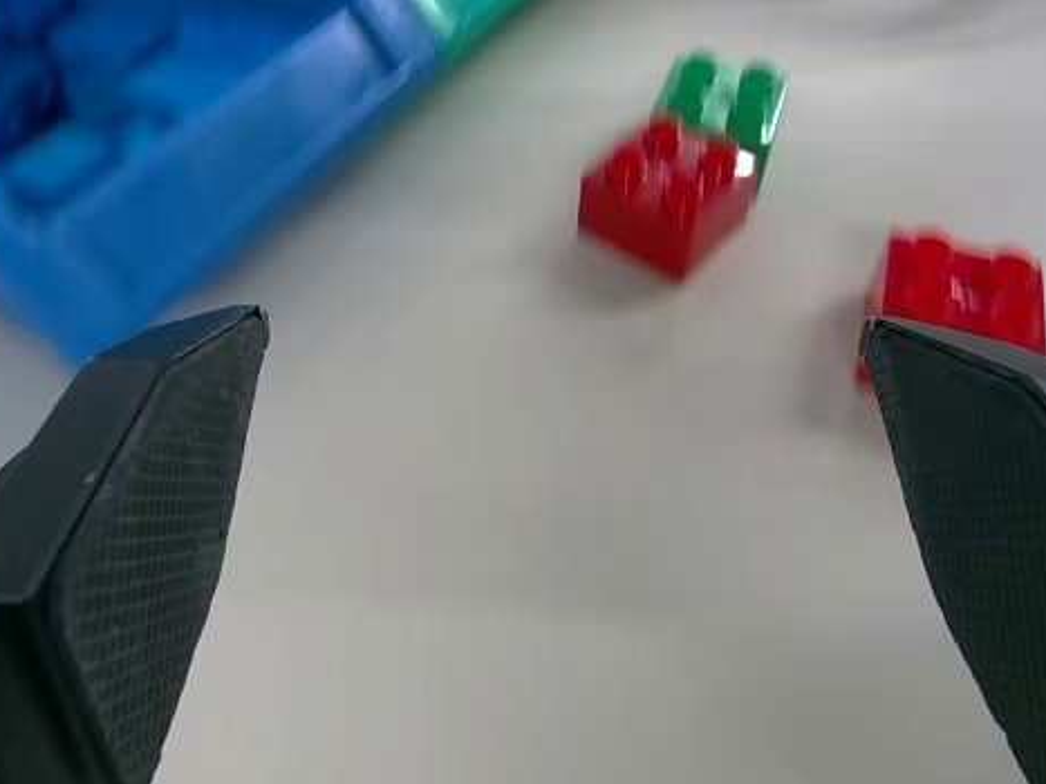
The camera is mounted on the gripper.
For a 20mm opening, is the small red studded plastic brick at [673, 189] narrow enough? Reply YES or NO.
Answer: NO
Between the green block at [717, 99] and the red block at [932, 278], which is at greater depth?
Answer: The green block
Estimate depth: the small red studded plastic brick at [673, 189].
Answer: 207mm
